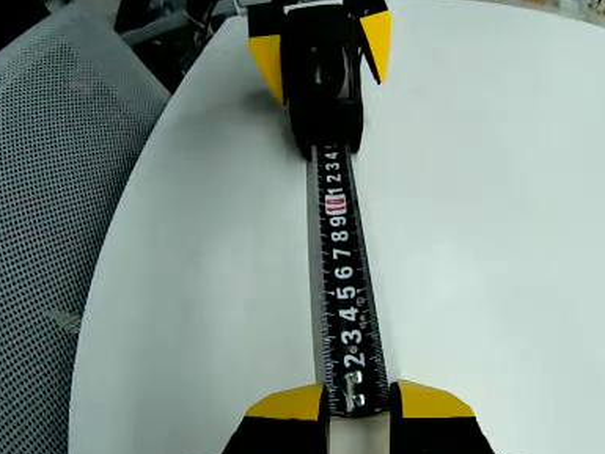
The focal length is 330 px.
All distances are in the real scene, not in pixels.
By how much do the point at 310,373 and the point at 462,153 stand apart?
0.164 metres

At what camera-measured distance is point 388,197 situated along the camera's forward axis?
0.605 ft

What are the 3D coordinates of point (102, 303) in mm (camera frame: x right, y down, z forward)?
(-123, 46, 173)

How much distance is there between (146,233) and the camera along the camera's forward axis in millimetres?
200

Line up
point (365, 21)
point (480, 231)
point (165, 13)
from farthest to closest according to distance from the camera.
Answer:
point (165, 13) > point (365, 21) > point (480, 231)

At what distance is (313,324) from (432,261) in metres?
0.067

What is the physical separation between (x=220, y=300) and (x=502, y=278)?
5.61 inches

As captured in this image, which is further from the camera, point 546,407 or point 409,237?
point 409,237

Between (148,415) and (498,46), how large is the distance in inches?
17.69

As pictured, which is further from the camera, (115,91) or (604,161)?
(115,91)

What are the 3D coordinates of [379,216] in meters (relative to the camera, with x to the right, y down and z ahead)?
(0.042, -0.006, 0.178)

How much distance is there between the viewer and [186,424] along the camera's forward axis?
0.421 ft

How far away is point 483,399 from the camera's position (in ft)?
0.371

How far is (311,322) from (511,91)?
0.837 feet

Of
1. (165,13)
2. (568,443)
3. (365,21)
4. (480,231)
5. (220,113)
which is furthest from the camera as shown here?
(165,13)

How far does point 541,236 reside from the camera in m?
0.151

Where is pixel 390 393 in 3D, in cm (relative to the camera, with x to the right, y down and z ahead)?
(2.9, 5.9, 10.4)

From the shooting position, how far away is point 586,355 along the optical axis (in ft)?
0.355

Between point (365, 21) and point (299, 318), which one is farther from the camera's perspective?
point (365, 21)

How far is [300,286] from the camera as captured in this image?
16.1cm

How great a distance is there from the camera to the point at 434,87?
0.806ft

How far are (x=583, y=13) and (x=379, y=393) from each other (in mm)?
4650

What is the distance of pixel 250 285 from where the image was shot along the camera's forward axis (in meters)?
0.166
